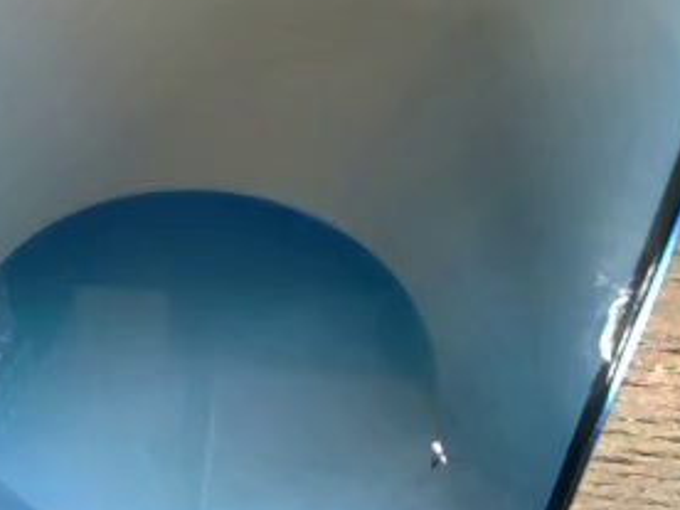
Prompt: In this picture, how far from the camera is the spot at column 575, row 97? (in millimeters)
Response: It's about 65 millimeters away.

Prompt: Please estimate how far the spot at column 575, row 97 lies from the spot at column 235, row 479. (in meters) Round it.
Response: Roughly 0.05 meters.

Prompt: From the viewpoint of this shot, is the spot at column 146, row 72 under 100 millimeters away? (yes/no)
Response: yes

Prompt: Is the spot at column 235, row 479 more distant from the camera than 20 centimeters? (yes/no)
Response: no

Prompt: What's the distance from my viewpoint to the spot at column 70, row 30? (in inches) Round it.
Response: It's 2 inches away.

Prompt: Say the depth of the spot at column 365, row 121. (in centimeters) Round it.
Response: It's about 6 centimeters away.

